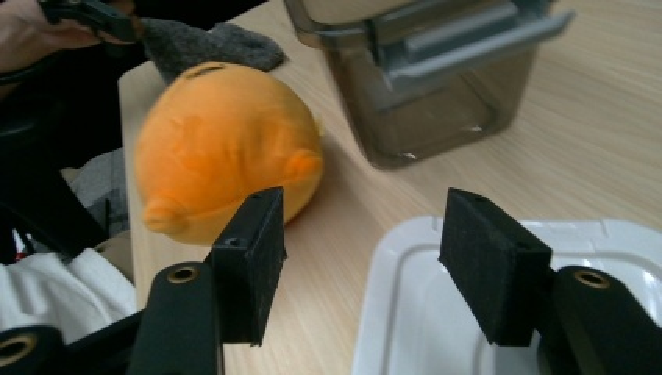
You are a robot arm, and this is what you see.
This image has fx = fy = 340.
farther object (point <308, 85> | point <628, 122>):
Point <308, 85>
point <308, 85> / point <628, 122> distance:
29 centimetres
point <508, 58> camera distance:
21 centimetres
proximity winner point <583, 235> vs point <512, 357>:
Point <512, 357>
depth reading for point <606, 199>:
21 centimetres
